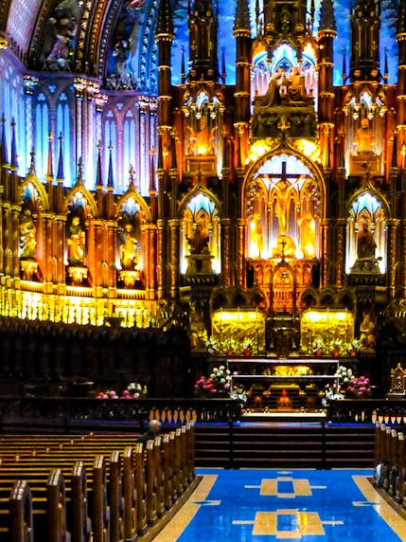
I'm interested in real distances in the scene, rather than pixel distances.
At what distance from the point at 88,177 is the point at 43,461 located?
78.4 ft

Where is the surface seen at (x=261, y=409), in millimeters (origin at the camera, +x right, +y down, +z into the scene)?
(1759, 4181, 24736)

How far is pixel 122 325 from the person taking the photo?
30.3 meters

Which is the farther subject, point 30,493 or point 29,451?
point 29,451

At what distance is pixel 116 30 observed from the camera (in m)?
33.9

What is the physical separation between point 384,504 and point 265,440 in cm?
684

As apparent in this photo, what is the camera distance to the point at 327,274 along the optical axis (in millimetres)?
31094

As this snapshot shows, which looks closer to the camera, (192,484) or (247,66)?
(192,484)

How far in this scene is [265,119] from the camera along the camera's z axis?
31.7 meters

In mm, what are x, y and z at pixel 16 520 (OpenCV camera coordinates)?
(-1325, 1778, 5915)

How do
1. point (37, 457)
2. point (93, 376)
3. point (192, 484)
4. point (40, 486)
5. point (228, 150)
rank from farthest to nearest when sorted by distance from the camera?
point (228, 150)
point (93, 376)
point (192, 484)
point (37, 457)
point (40, 486)

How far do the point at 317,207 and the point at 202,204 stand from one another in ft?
14.4

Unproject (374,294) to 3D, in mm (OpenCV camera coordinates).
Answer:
(6257, 843, 30043)

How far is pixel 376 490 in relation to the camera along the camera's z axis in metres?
14.5

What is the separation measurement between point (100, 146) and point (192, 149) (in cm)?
343

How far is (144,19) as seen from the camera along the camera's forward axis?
3483 cm

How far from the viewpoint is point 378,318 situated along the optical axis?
2994 cm

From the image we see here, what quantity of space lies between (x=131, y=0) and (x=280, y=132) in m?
8.13

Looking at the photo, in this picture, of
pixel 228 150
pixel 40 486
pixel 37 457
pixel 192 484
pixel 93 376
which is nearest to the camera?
pixel 40 486

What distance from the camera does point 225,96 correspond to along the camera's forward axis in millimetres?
33263

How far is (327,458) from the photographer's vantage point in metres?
18.7

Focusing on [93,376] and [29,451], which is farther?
[93,376]

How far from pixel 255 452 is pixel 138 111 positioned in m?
18.4
